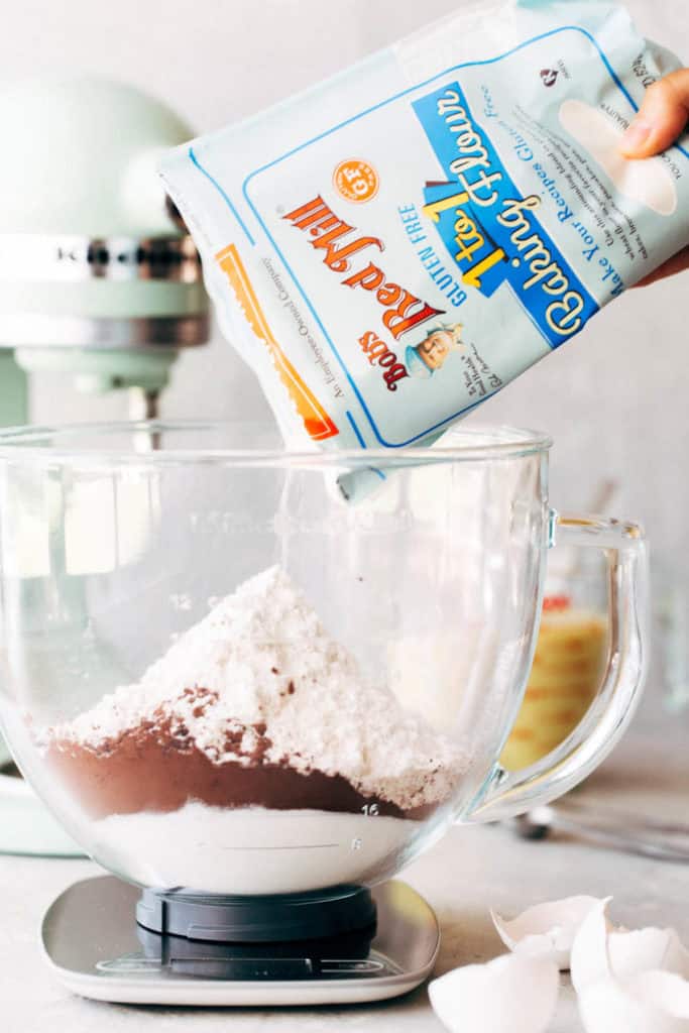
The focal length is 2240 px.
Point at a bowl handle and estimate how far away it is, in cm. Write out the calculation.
Pixel: (612, 682)
Endpoints: (536, 806), (640, 527)
Span in the image = sqrt((640 - 536)^2 + (806 - 527)^2) = 298 px
Physical span ≈ 12.6 cm
Depth = focal length * physical span / span in the image = 2240 * 12.6 / 298 = 94.7 cm
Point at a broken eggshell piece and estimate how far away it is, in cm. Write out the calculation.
Pixel: (547, 929)
Endpoints: (502, 941), (599, 904)
Span in the image = sqrt((599 - 502)^2 + (941 - 904)^2) = 104 px
Physical span ≈ 4.5 cm
Depth = focal length * physical span / span in the image = 2240 * 4.5 / 104 = 96.9 cm
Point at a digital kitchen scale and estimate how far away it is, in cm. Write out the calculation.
Pixel: (246, 962)
Endpoints: (44, 944), (438, 944)
Span in the image = 438 - 44 = 394 px
Physical span ≈ 15.9 cm
Depth = focal length * physical span / span in the image = 2240 * 15.9 / 394 = 90.4 cm
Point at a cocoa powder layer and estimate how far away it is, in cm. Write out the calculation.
Pixel: (198, 777)
Endpoints: (45, 759), (433, 808)
Span in the image = sqrt((433 - 45)^2 + (808 - 759)^2) = 391 px
Physical span ≈ 15.3 cm
Depth = focal length * physical span / span in the image = 2240 * 15.3 / 391 = 87.7 cm
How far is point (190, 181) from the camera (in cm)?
91.5
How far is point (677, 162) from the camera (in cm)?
92.5
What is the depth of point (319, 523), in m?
0.895
